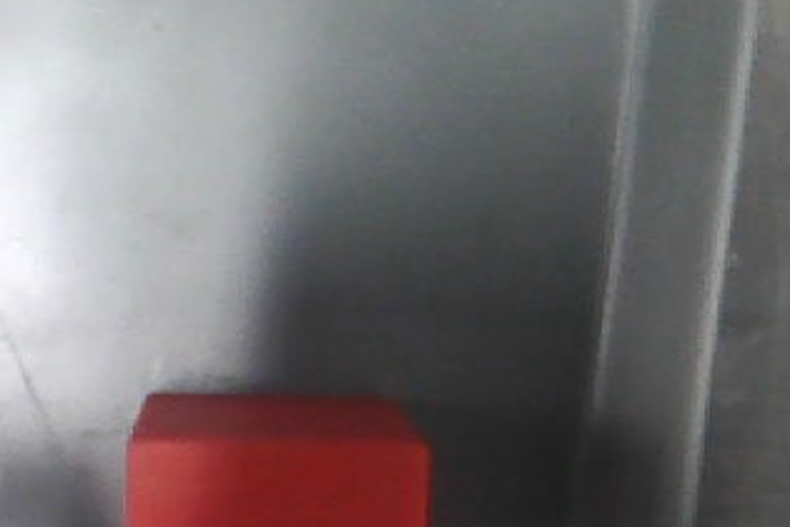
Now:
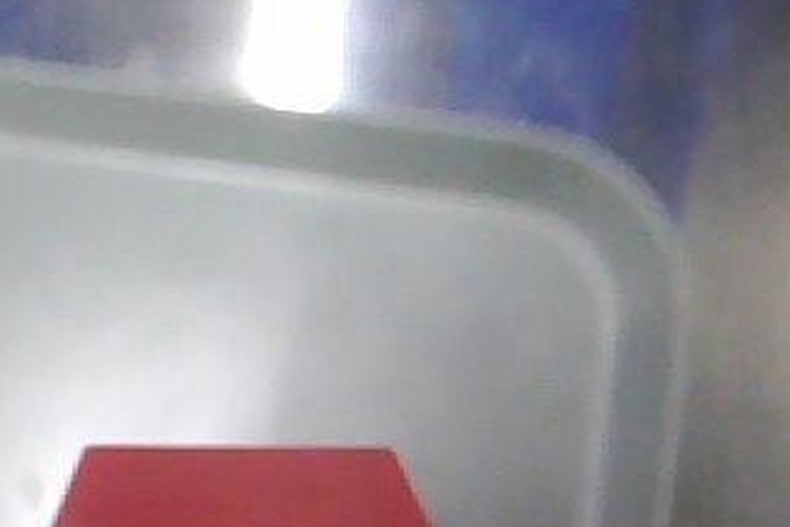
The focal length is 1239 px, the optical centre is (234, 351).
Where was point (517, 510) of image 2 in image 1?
[512, 246]
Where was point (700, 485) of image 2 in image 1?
[757, 190]
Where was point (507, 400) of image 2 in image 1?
[497, 91]
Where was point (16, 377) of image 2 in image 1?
out of view
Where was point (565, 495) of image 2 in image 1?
[577, 220]
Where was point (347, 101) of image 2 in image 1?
out of view
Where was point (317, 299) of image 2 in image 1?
out of view
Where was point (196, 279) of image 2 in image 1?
out of view
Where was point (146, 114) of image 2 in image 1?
out of view
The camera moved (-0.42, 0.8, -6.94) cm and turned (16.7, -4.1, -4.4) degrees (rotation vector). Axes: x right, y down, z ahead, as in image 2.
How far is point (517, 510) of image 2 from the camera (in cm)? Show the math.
Same point in image 1: (512, 246)
Lens distortion: small
Without the rotation = (512, 246) rotated by (-16.7, 4.1, 4.4) degrees = (608, 639)
Disparity in y = 639 − 510 = 129 px
Pixels from centre = 639 − 351 = 288 px
Depth = (focal length × move down − pixels from centre × move ahead) ÷ disparity = (1239 × 0.8 − 288 × (-6.94)) ÷ 129 = (991.2 − (-1998.72)) ÷ 129 = 2989.92 ÷ 129 = 23.2 cm
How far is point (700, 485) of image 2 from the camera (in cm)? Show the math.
Same point in image 1: (757, 190)
Lens distortion: small
Without the rotation = (757, 190) rotated by (-16.7, 4.1, 4.4) degrees = (868, 601)
Disparity in x = 868 − 700 = 168 px
Pixels from centre = 868 − 234 = 634 px
Depth = (focal length × move right − pixels from centre × move ahead) ÷ disparity = (1239 × (-0.42) − 634 × (-6.94)) ÷ 168 = (-520.38 − (-4399.96)) ÷ 168 = 3879.58 ÷ 168 = 23.1 cm
